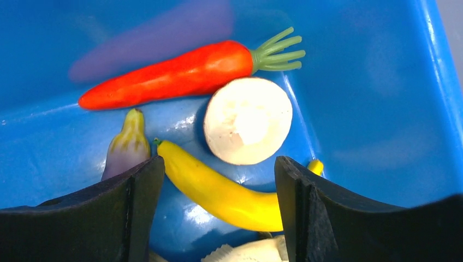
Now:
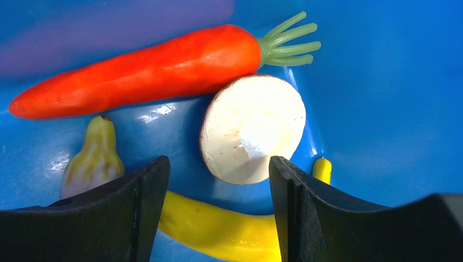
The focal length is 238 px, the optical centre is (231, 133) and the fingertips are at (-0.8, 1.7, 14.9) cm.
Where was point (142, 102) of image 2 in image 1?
[163, 99]
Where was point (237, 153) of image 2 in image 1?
[233, 137]
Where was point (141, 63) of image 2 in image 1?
[162, 70]
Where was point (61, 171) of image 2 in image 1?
[108, 144]
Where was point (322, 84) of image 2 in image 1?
[312, 86]
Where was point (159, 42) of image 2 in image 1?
[176, 55]
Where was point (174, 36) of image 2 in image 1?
[188, 50]
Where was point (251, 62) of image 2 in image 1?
[244, 68]
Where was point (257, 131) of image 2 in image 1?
[250, 121]
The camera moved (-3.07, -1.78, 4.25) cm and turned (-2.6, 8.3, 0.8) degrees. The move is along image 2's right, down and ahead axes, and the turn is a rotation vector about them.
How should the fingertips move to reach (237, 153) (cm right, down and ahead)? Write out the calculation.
Same point in image 1: (233, 137)
Lens distortion: small
Corrected for the turn = (233, 137) rotated by (2.6, -8.3, -0.8) degrees = (198, 126)
Shift in x = 198 - 237 = -39 px
Pixels from centre = 198 - 231 = -33 px
Depth = (focal length × move right - pixels from centre × move ahead) / shift = (238 × (-3.07) - (-33) × 4.25) / (-39) = (-730.66 - (-140.25)) / (-39) = -590.41 / (-39) = 15.1 cm
Right of the camera = (x - centre x) × depth / focal length = (237 - 231) × 15.1 / 238 = 0.4 cm
Down from the camera = (y - centre y) × depth / focal length = (153 - 133) × 15.1 / 238 = 1.3 cm
Offset = (right, down, depth) - fingertips = (0.4, 1.3, 15.1) - (-0.8, 1.7, 14.9) = (1.2, -0.4, 0.2) cm
Between the fingers? yes
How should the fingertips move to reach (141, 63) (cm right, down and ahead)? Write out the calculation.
Same point in image 1: (162, 70)
Lens distortion: small
Corrected for the turn = (162, 70) rotated by (2.6, -8.3, -0.8) degrees = (120, 56)
Shift in x = 120 - 141 = -21 px
Pixels from centre = 120 - 231 = -111 px
Depth = (focal length × move right - pixels from centre × move ahead) / shift = (238 × (-3.07) - (-111) × 4.25) / (-21) = (-730.66 - (-471.75)) / (-21) = -258.91 / (-21) = 12.3 cm
Right of the camera = (x - centre x) × depth / focal length = (141 - 231) × 12.3 / 238 = -4.7 cm
Down from the camera = (y - centre y) × depth / focal length = (63 - 133) × 12.3 / 238 = -3.6 cm
Offset = (right, down, depth) - fingertips = (-4.7, -3.6, 12.3) - (-0.8, 1.7, 14.9) = (-3.9, -5.3, -2.6) cm
Between the fingers? no
